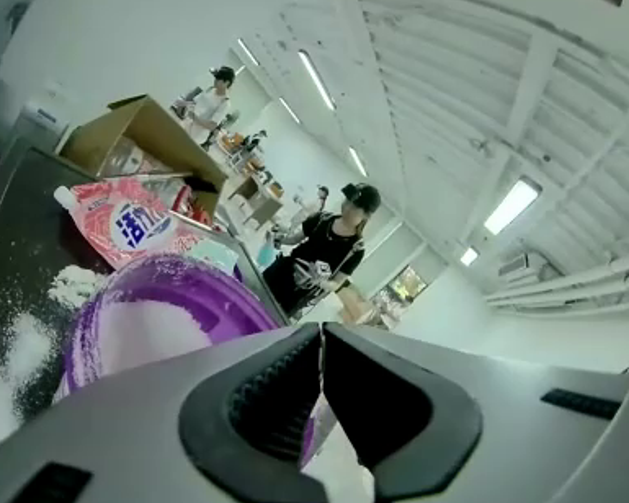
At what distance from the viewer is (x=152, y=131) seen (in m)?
0.723

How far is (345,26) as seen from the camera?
1902mm

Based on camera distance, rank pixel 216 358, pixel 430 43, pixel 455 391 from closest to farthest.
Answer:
pixel 455 391, pixel 216 358, pixel 430 43

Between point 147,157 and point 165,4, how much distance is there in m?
0.706

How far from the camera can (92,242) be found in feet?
0.843

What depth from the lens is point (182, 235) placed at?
0.364 metres

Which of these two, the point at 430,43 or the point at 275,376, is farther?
the point at 430,43

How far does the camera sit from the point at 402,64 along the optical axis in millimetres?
1951

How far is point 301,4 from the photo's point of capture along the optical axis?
6.676ft

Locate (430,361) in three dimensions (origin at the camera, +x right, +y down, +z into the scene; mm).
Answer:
(37, 37, 75)

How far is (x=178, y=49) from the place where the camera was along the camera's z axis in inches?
33.98

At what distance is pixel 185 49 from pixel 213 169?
657 mm

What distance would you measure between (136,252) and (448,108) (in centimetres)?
275.6

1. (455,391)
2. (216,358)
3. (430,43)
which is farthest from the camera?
(430,43)

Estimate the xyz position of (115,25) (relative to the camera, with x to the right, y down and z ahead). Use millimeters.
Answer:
(-838, -872, 571)

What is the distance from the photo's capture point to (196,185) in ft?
3.457

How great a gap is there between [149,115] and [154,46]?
1.681 ft

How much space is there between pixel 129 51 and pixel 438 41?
2154mm

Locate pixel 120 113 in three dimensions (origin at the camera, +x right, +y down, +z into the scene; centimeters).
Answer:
(-61.8, -40.3, 57.3)

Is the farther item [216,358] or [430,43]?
[430,43]

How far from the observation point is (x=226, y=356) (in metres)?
0.083

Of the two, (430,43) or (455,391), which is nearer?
(455,391)

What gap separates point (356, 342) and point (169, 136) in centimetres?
99.6
